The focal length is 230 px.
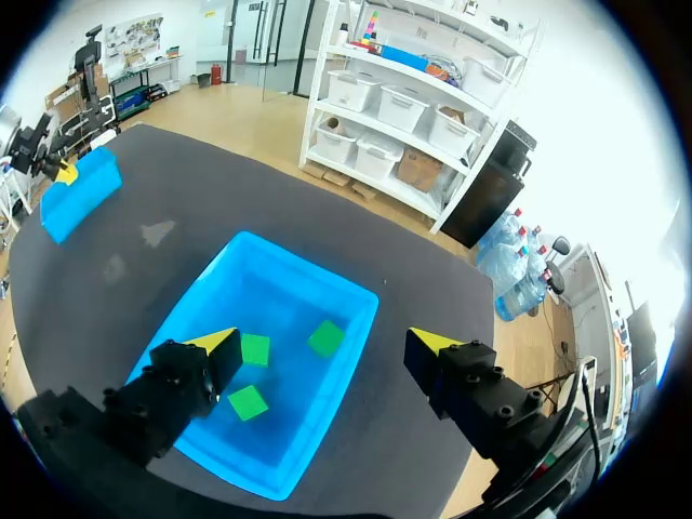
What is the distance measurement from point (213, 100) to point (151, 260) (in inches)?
130.62

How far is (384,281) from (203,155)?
473 mm

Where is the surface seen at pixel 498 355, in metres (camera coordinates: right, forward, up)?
(1.017, 1.011, -0.628)

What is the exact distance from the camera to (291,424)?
0.625 ft

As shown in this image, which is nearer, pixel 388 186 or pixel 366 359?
pixel 366 359

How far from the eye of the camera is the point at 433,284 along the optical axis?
0.34 metres

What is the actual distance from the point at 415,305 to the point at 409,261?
0.261 ft

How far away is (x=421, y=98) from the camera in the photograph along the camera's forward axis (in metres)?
1.13

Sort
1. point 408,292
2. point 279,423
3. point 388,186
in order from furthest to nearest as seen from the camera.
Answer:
point 388,186 → point 408,292 → point 279,423

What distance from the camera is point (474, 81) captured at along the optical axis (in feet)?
2.48

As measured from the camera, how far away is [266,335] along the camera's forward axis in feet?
0.81

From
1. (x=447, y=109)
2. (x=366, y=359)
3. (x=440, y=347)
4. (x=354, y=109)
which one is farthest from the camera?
(x=354, y=109)

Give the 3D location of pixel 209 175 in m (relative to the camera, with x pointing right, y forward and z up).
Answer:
(-0.248, 0.396, 0.155)

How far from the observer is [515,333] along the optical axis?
1122mm

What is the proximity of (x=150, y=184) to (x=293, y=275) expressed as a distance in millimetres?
394

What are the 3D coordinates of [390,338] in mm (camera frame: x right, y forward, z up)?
(77, 279, -114)

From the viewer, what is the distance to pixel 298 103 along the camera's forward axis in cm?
257.3

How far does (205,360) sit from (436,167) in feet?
5.15

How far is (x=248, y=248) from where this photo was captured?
9.75 inches

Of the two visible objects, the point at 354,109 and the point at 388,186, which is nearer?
the point at 354,109

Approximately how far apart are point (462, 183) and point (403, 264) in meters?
1.20

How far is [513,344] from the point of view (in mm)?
1071

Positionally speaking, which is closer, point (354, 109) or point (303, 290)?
point (303, 290)
